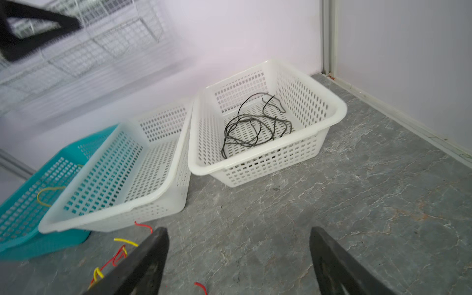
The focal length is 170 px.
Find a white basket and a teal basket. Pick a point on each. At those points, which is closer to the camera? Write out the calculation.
White basket: at (315, 109), depth: about 31.5 cm
Teal basket: at (50, 178), depth: about 51.0 cm
Compare the depths: 31.5 < 51.0
Closer to the camera: white basket
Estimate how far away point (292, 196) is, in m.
0.288
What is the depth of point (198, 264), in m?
0.261
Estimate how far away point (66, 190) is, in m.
0.341
